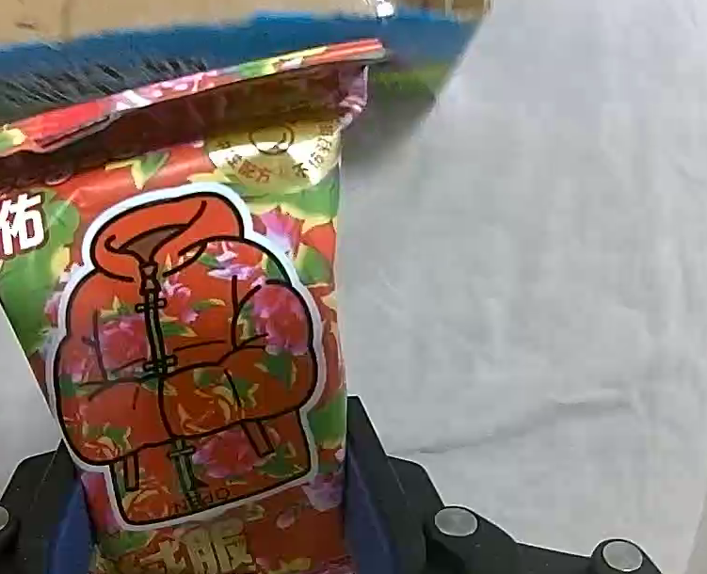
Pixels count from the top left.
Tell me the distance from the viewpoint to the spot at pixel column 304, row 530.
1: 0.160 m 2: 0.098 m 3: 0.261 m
2: 0.098 m

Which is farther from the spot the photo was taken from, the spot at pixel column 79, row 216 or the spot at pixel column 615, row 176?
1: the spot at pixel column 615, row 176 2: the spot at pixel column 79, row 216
1: the spot at pixel column 615, row 176

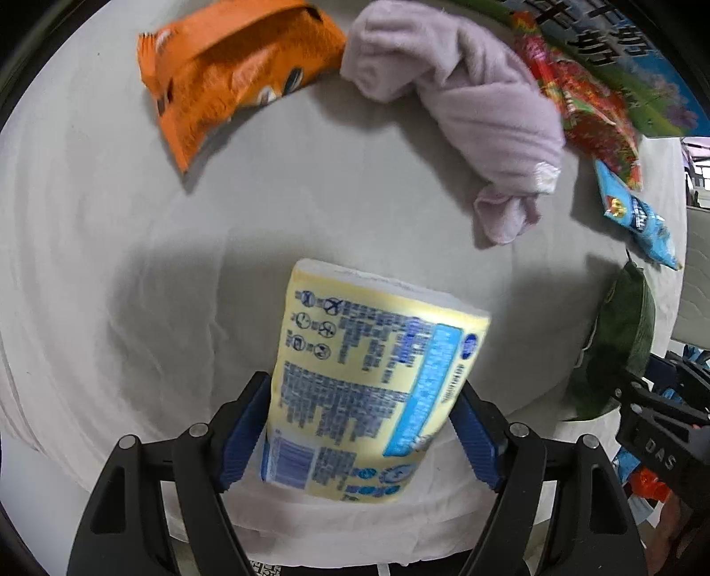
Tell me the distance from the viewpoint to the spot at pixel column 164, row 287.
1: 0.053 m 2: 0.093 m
2: 0.093 m

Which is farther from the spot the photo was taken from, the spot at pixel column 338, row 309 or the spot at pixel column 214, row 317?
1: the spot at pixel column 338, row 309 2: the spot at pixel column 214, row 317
2: the spot at pixel column 214, row 317

